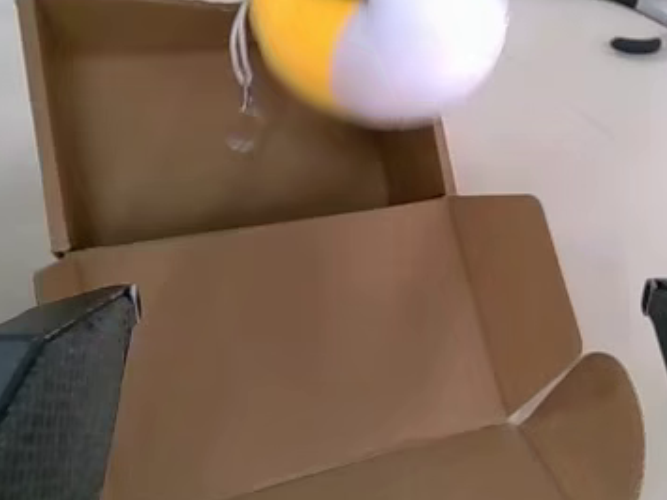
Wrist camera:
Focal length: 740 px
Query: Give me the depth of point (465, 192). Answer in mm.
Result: 370 millimetres
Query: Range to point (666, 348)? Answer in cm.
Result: 9.7 centimetres
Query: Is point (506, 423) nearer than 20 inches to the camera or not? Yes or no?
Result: Yes
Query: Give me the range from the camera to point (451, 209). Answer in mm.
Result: 294 millimetres
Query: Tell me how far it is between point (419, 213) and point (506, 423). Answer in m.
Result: 0.086 metres
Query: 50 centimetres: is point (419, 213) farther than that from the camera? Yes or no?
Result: No
